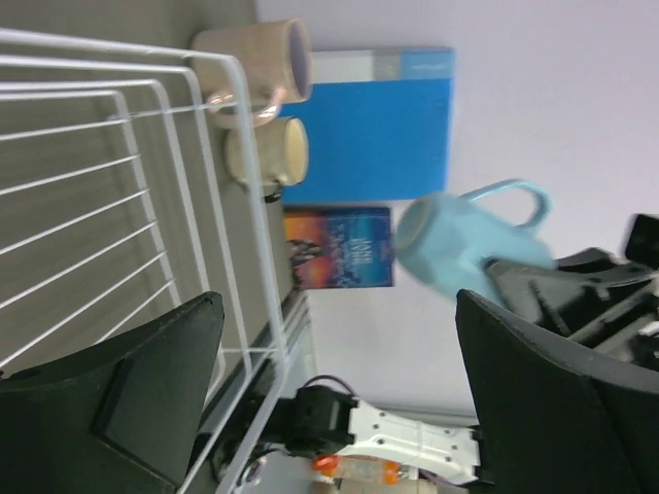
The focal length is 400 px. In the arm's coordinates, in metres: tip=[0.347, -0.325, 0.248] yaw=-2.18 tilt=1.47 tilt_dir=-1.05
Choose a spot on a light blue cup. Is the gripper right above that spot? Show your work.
Light blue cup: pixel (447, 239)
Where the gripper would land: left of the image
Offset right in the image ≈ 0.151 m
Offset up in the image ≈ 0.061 m
Image right, in the arm's axes = (cos(yaw), sin(yaw)) = (cos(-2.18), sin(-2.18)) = (-0.572, -0.820)
Image up, in the arm's axes = (-sin(yaw), cos(yaw)) = (0.820, -0.572)
Move = offset right × image right + offset up × image up = 0.151 × (-0.572, -0.820) + 0.061 × (0.820, -0.572) = (-0.036, -0.159) m
Goal = tip + move = (0.347, -0.325) + (-0.036, -0.159) = (0.311, -0.484) m
Distance to move = √((-0.036)² + (-0.159)²) = 0.163 m
Lined up (within 0.02 m)? 0.163 ≥ 0.02, so no
